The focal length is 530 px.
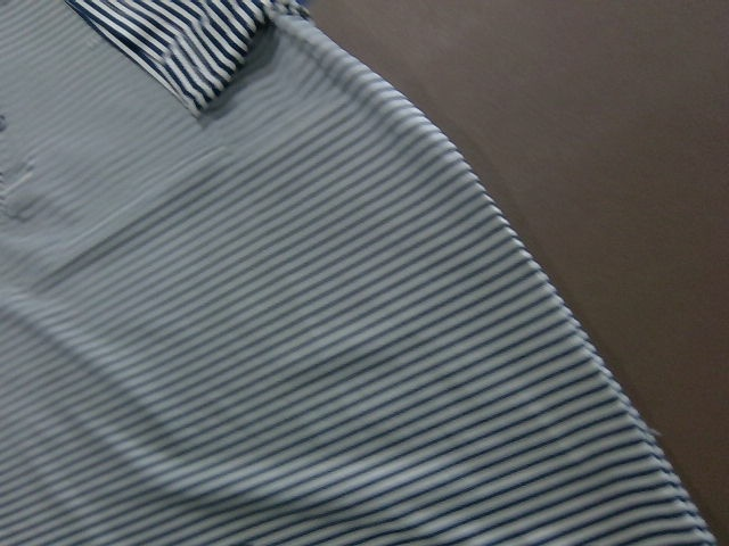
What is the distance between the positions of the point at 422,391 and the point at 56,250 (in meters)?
0.240

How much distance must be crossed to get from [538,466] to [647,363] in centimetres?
6.5

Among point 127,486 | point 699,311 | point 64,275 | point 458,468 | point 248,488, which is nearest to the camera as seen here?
point 699,311

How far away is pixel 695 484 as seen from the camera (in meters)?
0.215

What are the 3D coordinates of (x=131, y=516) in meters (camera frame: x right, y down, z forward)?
(-0.131, 0.137, 0.293)

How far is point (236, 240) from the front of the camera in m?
0.288

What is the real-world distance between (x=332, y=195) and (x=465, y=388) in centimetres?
11.6

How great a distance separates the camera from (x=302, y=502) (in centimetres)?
26.0

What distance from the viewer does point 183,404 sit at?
11.36 inches

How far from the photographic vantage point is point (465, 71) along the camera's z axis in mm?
255

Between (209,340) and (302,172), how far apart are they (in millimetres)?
105

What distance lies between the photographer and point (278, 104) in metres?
0.284

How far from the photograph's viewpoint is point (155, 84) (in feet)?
1.018

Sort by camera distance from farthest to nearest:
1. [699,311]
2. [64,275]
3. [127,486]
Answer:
[64,275], [127,486], [699,311]

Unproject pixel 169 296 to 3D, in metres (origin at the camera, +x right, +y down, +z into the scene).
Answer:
(-0.112, 0.014, 0.300)

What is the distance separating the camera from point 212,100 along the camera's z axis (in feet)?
0.975

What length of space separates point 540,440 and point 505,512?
3.6 cm

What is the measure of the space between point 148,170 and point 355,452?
19.9 cm

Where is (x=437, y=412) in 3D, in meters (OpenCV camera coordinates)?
(0.034, 0.066, 0.247)

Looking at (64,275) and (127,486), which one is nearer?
(127,486)

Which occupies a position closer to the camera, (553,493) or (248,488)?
(553,493)

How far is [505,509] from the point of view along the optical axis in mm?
236

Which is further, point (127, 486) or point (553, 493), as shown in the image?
point (127, 486)
